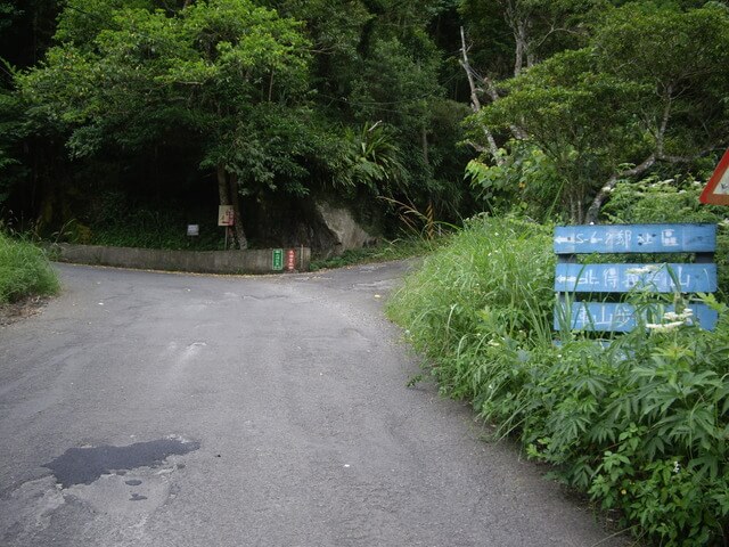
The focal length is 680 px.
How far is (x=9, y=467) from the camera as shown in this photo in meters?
4.61

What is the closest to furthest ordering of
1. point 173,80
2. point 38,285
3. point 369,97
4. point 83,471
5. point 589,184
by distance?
point 83,471
point 589,184
point 38,285
point 173,80
point 369,97

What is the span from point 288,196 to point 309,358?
46.5 ft

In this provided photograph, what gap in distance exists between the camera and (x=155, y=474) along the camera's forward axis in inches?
179

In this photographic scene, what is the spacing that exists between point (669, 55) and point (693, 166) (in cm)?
225

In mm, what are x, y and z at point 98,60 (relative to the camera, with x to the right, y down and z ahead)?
(-6905, -5515, 17766)

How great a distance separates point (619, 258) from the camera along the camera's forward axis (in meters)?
6.35

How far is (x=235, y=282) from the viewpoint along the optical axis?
16.4 m

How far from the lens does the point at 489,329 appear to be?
18.5 ft

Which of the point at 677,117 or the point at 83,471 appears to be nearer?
the point at 83,471

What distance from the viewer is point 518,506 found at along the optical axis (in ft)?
13.8

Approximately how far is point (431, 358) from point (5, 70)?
24.0 metres

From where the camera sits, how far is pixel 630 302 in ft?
17.3

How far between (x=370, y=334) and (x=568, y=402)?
5.12 metres

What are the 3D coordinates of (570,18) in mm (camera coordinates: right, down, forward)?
(5873, -7272, 19547)

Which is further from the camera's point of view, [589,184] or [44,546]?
[589,184]

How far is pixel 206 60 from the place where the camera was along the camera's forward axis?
1747 cm

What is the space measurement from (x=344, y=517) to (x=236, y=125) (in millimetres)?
15873

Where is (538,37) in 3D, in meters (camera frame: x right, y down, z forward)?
(5.35, -7.27, 21.06)

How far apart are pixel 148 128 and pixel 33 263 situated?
842cm

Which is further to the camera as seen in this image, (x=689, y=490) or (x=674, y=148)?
(x=674, y=148)

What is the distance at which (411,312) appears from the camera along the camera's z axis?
8195mm

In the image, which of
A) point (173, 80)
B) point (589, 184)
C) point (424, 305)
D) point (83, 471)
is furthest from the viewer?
point (173, 80)
